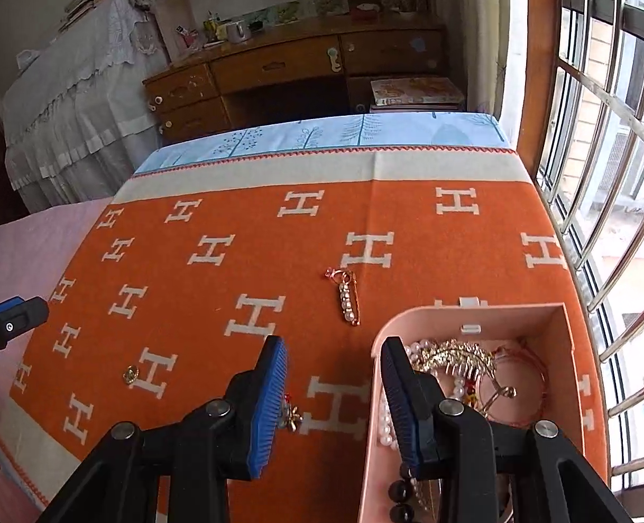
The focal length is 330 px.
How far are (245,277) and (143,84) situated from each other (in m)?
1.285

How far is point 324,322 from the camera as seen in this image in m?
0.261

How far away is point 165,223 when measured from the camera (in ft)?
1.335

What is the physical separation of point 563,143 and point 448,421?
0.852 meters

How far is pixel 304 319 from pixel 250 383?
0.582 ft

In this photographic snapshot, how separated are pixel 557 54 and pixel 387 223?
727 mm

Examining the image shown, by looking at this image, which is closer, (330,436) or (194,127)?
(330,436)

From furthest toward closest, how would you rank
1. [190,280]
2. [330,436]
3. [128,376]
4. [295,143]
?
[295,143] > [190,280] > [128,376] > [330,436]

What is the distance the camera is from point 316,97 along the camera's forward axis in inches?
44.35

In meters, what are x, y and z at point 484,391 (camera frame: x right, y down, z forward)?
(0.113, 0.090, 0.192)

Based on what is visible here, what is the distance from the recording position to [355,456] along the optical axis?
18.7 centimetres

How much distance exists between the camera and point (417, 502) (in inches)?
5.86

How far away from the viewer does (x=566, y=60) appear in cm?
50.0

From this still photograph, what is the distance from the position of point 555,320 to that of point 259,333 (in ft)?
0.759

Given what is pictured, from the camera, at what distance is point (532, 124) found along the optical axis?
69.4cm

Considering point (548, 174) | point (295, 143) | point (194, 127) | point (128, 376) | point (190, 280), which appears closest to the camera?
point (128, 376)

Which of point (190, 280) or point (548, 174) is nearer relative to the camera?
point (190, 280)

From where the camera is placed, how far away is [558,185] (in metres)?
0.691

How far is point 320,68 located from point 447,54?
434 mm

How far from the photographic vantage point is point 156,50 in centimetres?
115.1

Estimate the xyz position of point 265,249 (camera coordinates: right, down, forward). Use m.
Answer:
(-0.058, -0.012, 0.330)

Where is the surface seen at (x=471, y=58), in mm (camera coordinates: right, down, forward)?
(321, -446, 553)

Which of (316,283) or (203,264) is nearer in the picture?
(316,283)
